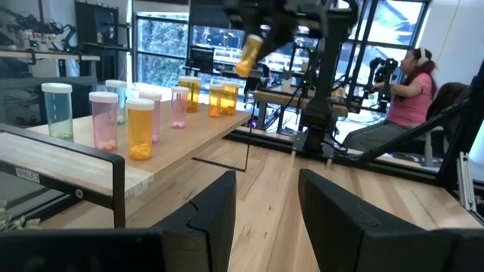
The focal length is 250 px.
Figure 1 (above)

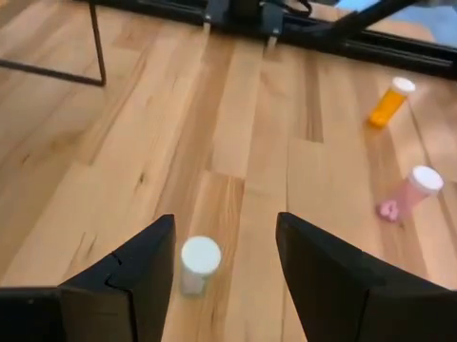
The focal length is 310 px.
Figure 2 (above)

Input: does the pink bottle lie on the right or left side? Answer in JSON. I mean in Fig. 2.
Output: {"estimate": "right"}
